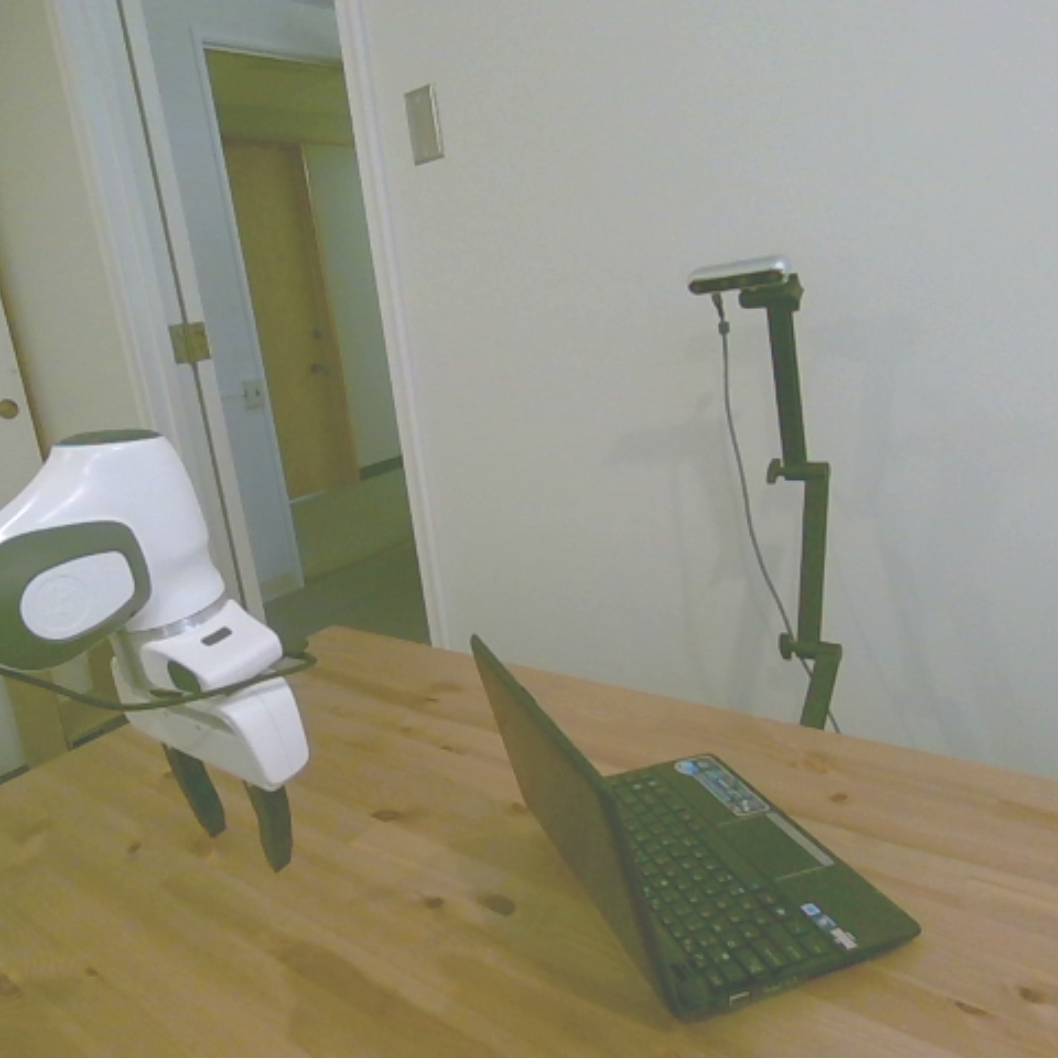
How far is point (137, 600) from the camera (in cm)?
55.4
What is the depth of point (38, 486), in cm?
54.8
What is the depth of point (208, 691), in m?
0.57
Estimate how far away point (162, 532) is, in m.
0.58
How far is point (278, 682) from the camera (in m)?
0.60
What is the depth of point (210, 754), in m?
0.64
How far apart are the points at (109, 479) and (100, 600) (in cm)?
7.9
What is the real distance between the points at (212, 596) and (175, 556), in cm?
4.3
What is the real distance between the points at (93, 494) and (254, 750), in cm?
19.8
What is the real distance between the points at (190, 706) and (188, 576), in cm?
10.5
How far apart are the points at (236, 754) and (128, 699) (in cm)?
14.3
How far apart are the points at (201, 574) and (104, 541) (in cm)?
8.6
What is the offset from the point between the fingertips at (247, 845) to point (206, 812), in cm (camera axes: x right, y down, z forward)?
-3.8, -2.2, 1.4
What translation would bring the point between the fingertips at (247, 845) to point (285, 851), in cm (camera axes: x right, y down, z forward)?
3.7, -0.7, -3.3
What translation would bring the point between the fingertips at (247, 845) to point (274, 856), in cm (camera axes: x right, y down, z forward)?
3.1, -0.7, -4.2
